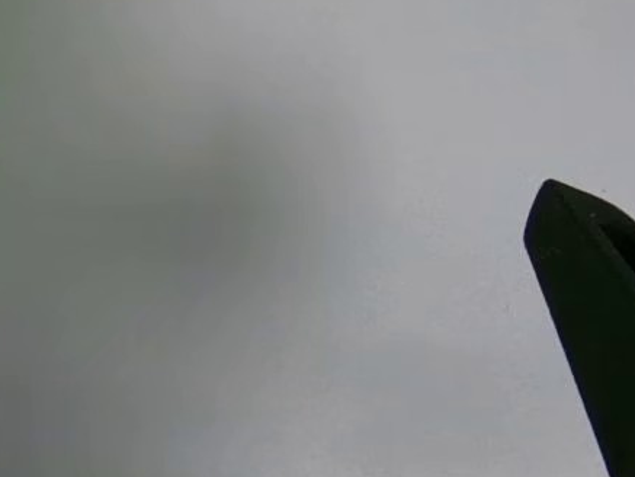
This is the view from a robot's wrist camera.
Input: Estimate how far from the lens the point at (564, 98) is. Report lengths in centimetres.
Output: roughly 27 cm
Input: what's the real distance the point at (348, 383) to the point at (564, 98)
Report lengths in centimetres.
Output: roughly 9 cm
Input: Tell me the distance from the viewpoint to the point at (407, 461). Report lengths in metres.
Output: roughly 0.26 m
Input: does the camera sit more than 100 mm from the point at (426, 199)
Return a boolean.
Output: true
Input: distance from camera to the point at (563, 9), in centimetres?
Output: roughly 27 cm
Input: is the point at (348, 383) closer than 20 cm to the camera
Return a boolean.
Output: false
